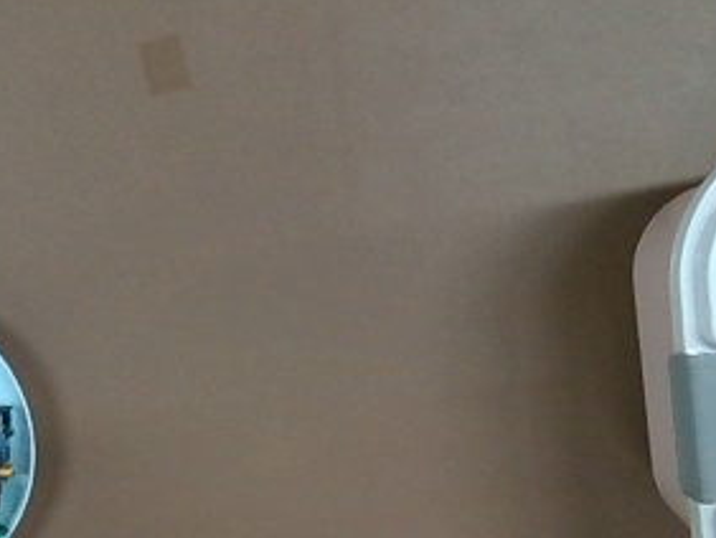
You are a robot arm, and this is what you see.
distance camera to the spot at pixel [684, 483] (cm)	44
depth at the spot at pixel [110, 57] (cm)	56
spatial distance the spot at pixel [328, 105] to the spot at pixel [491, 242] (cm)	12
